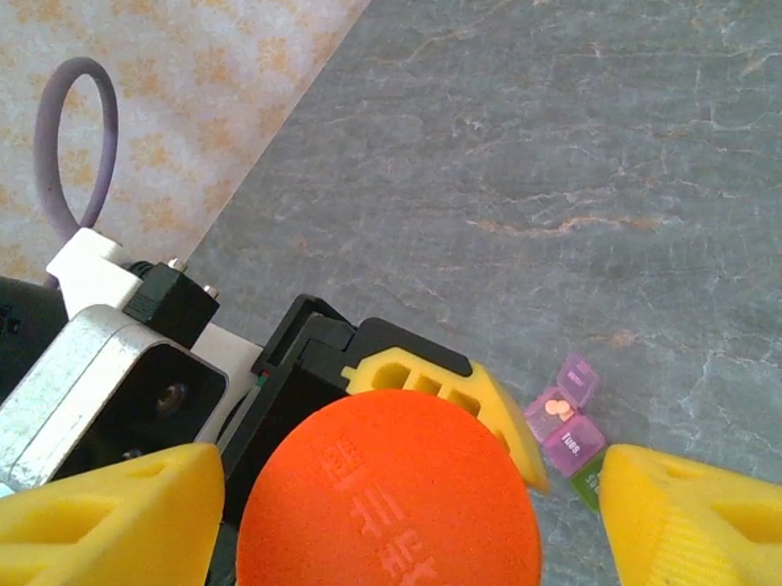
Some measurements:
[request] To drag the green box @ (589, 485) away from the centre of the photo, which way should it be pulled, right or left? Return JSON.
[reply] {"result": "right"}
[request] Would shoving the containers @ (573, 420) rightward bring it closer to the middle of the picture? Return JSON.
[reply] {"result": "no"}
